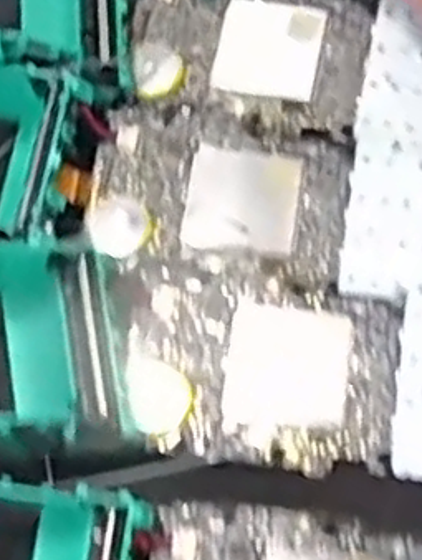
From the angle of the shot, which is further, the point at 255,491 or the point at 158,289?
the point at 158,289

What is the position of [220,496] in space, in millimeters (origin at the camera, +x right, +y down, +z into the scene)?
(3, 71, 314)

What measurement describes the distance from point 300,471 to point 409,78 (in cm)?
16.3

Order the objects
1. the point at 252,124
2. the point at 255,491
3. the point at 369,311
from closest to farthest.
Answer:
the point at 255,491 < the point at 369,311 < the point at 252,124

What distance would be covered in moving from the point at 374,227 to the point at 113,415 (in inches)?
4.70

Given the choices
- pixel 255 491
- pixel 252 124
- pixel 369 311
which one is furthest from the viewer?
pixel 252 124

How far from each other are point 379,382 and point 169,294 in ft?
0.263

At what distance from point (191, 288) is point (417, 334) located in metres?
0.081

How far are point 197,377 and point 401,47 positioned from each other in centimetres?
15.7

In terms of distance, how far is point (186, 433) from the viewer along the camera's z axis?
0.334 meters

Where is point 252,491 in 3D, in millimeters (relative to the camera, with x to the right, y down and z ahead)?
(13, 69, 314)

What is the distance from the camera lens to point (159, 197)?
372 mm

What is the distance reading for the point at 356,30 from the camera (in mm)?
398

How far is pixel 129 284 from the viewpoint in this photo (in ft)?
1.159

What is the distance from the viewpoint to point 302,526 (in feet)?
1.016

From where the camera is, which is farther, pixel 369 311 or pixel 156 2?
pixel 156 2

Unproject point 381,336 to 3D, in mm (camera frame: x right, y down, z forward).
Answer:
(59, 20, 340)

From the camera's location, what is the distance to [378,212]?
0.366 m

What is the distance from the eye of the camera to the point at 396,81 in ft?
1.287

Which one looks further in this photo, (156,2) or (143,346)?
(156,2)

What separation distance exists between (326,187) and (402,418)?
9.4cm

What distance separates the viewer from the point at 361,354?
0.336 metres

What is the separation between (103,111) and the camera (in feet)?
1.265
